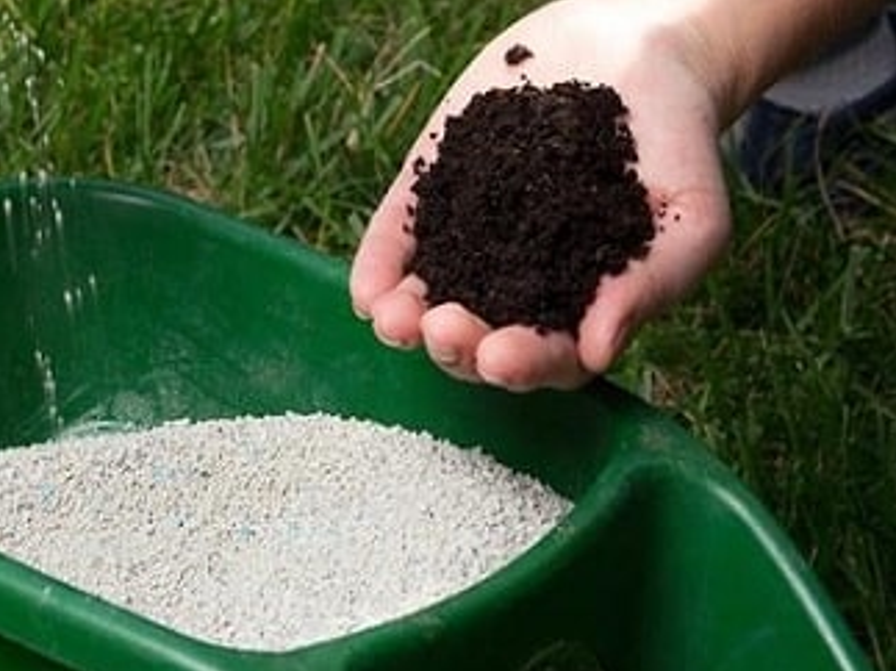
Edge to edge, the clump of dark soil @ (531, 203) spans 8 cm.
